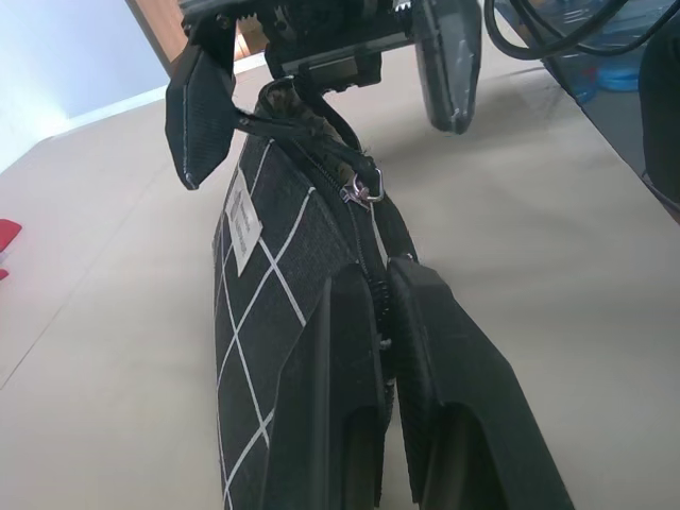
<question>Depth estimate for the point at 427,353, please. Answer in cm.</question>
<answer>Roughly 7 cm.</answer>
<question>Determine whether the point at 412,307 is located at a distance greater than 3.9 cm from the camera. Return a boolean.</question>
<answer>True</answer>
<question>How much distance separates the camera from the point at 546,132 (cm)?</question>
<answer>Roughly 29 cm.</answer>
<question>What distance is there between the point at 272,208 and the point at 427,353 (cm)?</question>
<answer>Roughly 10 cm.</answer>
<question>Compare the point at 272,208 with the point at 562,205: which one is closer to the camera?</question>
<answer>The point at 272,208.</answer>
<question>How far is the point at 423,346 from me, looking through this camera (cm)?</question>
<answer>Roughly 7 cm.</answer>
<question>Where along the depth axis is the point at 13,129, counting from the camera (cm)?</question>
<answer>Roughly 83 cm.</answer>
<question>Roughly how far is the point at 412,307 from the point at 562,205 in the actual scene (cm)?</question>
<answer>Roughly 20 cm.</answer>
